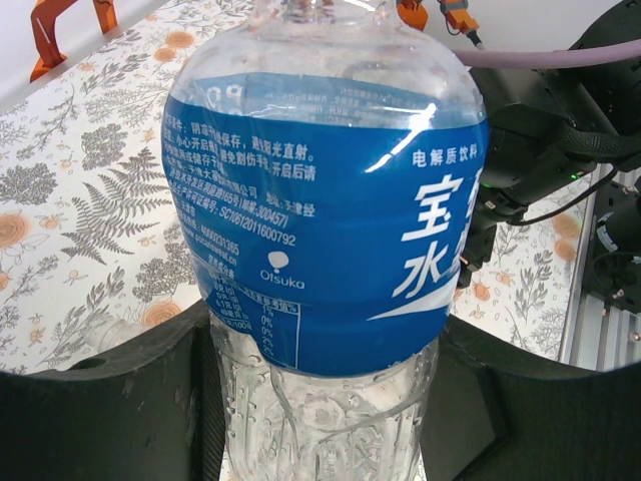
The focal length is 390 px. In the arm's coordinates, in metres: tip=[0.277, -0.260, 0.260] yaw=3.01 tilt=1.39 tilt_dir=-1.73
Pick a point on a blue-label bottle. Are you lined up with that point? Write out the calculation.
Blue-label bottle: at (326, 220)
Spot straight below the gripper: (320, 290)
Gap right in the image ≈ -0.010 m
Gap up in the image ≈ -0.026 m, after correcting for the viewing angle (in raw pixels, the point is above the landing spot)
Image right, in the arm's axes = (cos(yaw), sin(yaw)) = (cos(3.01), sin(3.01)) = (-0.991, 0.131)
Image up, in the arm's axes = (-sin(yaw), cos(yaw)) = (-0.131, -0.991)
Move = gap right × image right + gap up × image up = -0.010 × (-0.991, 0.131) + (-0.026) × (-0.131, -0.991) = (0.013, 0.024) m
New position = tip + move = (0.277, -0.260) + (0.013, 0.024) = (0.290, -0.236) m
Distance to move = √(0.013² + 0.024²) = 0.027 m
Lined up (within 0.02 m)? 0.027 ≥ 0.02, so no
